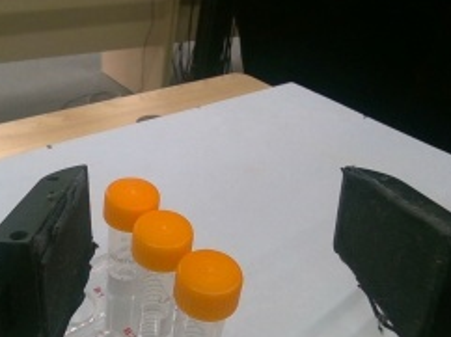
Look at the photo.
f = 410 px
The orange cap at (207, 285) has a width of 2.0 cm.
